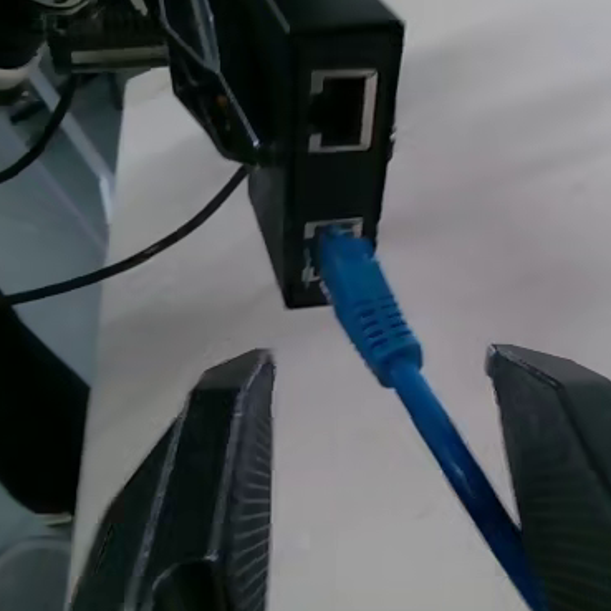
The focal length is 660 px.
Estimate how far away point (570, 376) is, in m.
0.078
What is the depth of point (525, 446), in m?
0.085
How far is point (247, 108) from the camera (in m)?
0.119
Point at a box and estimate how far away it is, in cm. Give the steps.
Position in the image: (322, 106)
Endpoints: (266, 128), (393, 123)
Apparent span = sqrt((393 - 266)^2 + (128 - 123)^2) = 127 px
True span ≈ 2.3 cm
Depth = focal length * true span / apparent span = 660 * 2.3 / 127 = 12.0 cm
